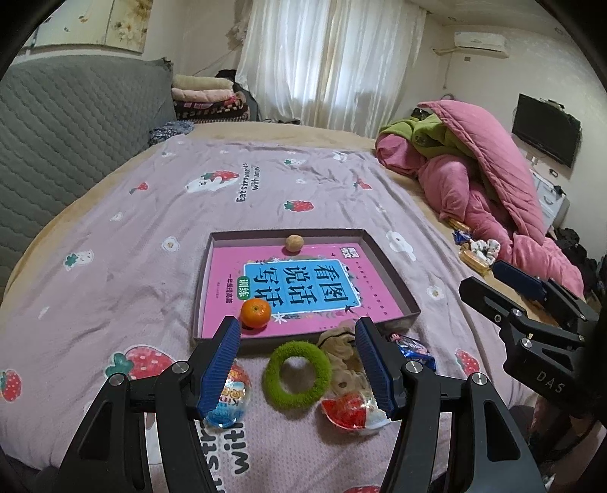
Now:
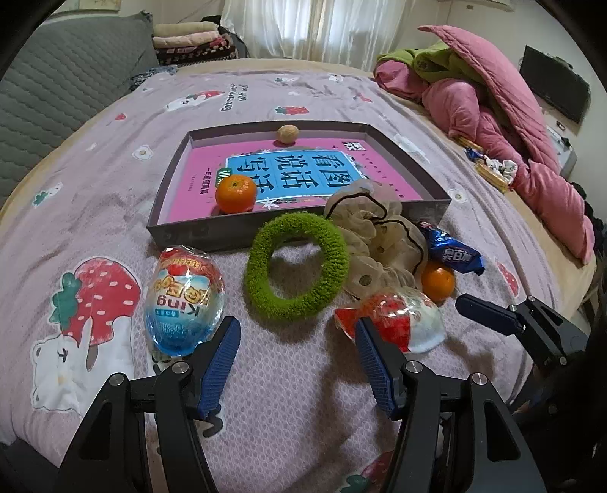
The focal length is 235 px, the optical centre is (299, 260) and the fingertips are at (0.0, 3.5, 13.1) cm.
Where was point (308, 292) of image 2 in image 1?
[305, 393]
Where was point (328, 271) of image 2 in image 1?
[318, 384]
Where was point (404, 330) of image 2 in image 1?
[362, 417]
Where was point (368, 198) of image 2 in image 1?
[349, 334]
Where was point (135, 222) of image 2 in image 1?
[172, 318]
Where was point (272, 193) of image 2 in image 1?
[282, 308]
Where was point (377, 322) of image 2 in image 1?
[345, 412]
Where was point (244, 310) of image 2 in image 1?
[263, 398]
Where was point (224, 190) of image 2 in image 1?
[248, 312]
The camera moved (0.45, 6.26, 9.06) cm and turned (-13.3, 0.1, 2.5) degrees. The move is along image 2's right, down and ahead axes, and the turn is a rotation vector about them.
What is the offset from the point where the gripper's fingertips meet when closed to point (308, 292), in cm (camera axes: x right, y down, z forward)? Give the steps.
Same point in image 1: (305, 393)
Lens distortion: too large to triangulate
Estimated depth ≈ 14.2 cm
Right of the camera = (x − centre x) × depth / focal length = (308 − 299) × 14.2 / 235 = 0.5 cm
Down from the camera = (y − centre y) × depth / focal length = (292 − 260) × 14.2 / 235 = 1.9 cm
From the fingertips = (right, down, depth) − fingertips = (0.5, 1.9, 14.2) − (0.0, 3.5, 13.1) = (0.5, -1.6, 1.1) cm
Would the fingertips close on that exact spot? no
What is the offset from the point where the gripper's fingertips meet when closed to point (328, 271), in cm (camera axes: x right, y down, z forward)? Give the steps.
Same point in image 1: (318, 384)
Lens distortion: too large to triangulate
Estimated depth ≈ 13.6 cm
Right of the camera = (x − centre x) × depth / focal length = (328 − 299) × 13.6 / 235 = 1.7 cm
Down from the camera = (y − centre y) × depth / focal length = (271 − 260) × 13.6 / 235 = 0.6 cm
From the fingertips = (right, down, depth) − fingertips = (1.7, 0.6, 13.6) − (0.0, 3.5, 13.1) = (1.7, -2.9, 0.5) cm
Would the fingertips close on that exact spot? no
